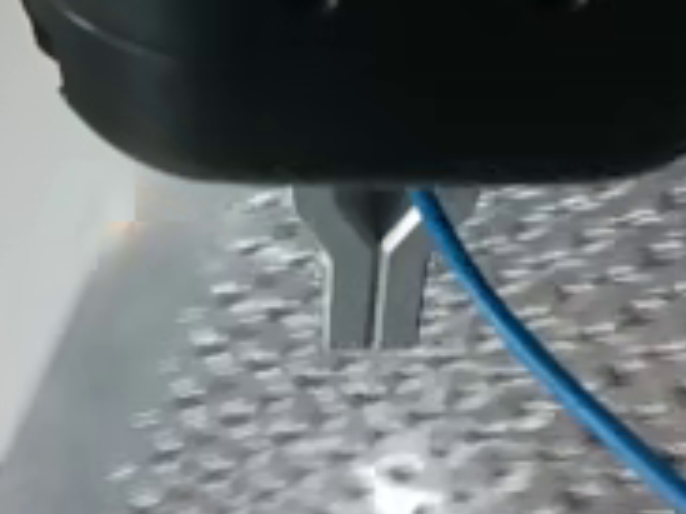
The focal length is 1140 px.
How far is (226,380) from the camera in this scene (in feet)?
1.24

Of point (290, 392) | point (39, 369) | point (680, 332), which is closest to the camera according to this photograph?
point (680, 332)

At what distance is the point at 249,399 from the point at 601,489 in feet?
0.38

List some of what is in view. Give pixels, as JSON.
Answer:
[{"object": "blue cable", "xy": [601, 422]}]

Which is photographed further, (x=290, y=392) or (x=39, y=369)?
(x=39, y=369)

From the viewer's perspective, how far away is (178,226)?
412 millimetres

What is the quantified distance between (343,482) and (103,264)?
129mm

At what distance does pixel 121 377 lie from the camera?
0.39 m

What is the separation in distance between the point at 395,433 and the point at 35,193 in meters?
0.18

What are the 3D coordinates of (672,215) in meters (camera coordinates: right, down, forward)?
(0.100, -0.012, 0.353)

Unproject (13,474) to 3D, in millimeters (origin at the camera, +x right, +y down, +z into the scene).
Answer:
(-114, 75, 388)

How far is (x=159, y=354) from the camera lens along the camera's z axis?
39.1 centimetres

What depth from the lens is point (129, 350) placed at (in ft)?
1.30

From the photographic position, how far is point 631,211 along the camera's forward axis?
35.8 centimetres

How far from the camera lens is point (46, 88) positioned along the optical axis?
470 millimetres

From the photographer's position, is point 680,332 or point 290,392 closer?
point 680,332

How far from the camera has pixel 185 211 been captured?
0.41m

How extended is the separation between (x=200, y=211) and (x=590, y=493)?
0.563 ft
